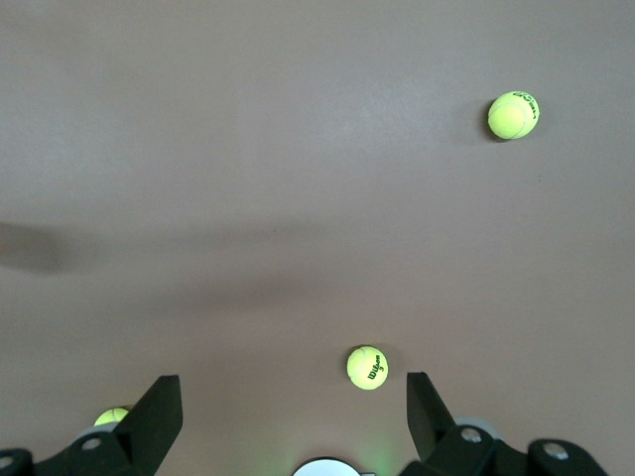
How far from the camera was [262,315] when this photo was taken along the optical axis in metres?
0.665

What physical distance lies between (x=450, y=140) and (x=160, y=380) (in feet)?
1.848

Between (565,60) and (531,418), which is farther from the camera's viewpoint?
(531,418)

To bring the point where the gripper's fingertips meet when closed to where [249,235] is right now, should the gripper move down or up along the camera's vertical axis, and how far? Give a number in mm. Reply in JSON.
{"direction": "up", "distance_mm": 66}

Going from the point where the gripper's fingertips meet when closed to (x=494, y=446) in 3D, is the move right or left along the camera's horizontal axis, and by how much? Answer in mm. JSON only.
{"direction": "right", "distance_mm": 57}

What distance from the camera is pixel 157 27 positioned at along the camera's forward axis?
574 mm

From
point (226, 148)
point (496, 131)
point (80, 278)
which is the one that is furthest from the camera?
point (80, 278)

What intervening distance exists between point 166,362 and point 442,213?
54.7 cm

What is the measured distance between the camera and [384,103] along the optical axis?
0.590m

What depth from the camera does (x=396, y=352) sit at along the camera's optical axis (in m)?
0.673

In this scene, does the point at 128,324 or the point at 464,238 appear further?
the point at 128,324

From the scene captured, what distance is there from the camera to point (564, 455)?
0.303 ft

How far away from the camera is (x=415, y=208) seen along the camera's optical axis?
622 millimetres

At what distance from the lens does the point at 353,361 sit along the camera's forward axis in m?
0.637

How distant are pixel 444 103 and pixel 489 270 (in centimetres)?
28.1

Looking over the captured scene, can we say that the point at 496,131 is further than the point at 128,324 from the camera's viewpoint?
No

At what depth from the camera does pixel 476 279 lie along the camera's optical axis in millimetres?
643

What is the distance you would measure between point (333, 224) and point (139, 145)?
0.337 metres

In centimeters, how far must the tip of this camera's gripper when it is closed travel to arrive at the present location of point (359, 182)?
48.2

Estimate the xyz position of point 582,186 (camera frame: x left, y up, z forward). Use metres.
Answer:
(-0.420, 0.084, 0.608)

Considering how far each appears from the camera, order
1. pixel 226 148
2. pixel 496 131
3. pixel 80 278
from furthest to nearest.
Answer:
1. pixel 80 278
2. pixel 226 148
3. pixel 496 131

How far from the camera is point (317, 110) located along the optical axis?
59.5cm

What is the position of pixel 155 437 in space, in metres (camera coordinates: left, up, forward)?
(0.054, -0.066, 0.126)

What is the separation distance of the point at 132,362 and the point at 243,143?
0.441 meters

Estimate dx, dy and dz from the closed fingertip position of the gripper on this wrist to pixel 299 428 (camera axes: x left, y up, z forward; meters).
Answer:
(0.028, -0.292, 0.545)

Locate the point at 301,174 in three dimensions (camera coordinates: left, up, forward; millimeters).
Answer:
(30, 105, 615)

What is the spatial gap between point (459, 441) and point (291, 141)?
21.69 inches
